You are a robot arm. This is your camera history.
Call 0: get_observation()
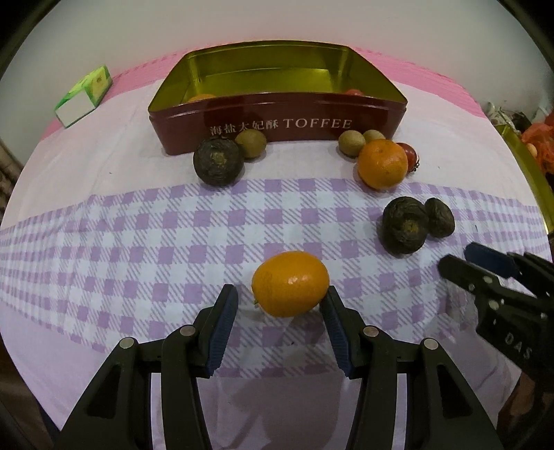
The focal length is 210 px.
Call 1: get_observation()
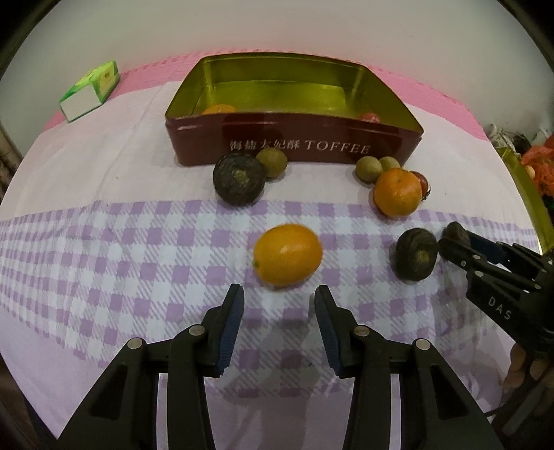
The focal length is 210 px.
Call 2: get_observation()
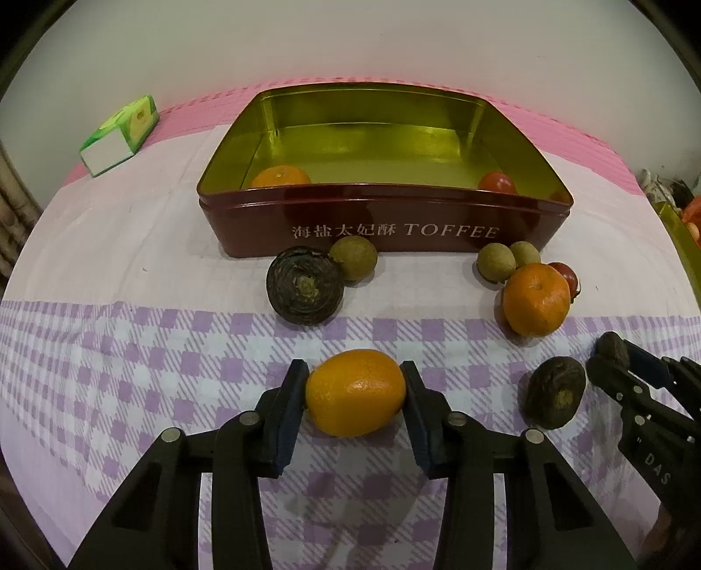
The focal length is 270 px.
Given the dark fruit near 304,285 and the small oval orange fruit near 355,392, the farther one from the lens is the dark fruit.
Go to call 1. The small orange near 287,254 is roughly 41 mm across.
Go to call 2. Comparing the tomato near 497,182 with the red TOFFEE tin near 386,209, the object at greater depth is the tomato.
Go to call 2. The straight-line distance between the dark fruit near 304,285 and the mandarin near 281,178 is 73 mm.
